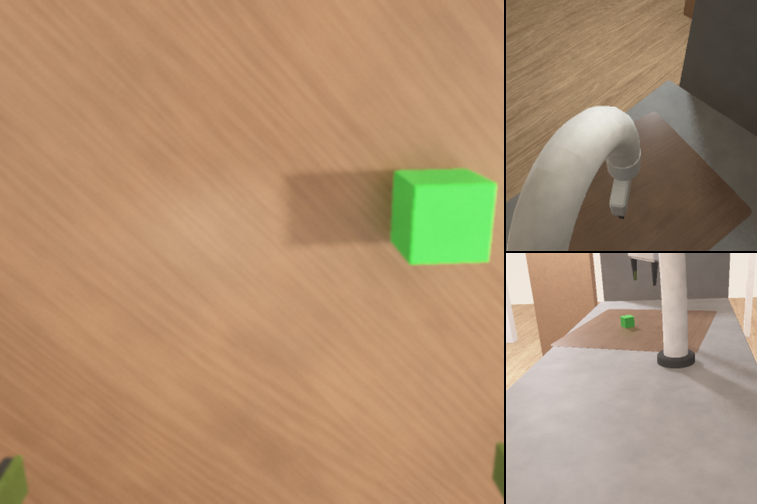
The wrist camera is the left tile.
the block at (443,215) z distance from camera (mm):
233
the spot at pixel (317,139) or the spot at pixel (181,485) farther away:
spot at pixel (181,485)
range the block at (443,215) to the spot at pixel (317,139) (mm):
64
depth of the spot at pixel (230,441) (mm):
304
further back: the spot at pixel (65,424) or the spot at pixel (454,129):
spot at pixel (65,424)
